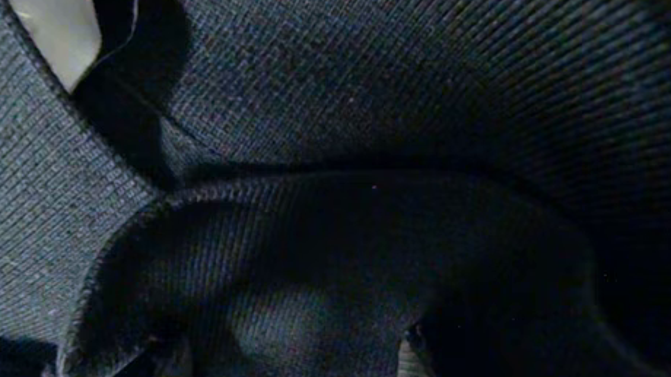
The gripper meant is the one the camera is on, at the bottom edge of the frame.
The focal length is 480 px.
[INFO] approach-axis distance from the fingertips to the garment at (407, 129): 1.0 centimeters
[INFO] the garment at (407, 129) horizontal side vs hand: right
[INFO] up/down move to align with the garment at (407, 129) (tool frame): up by 4.6 centimeters
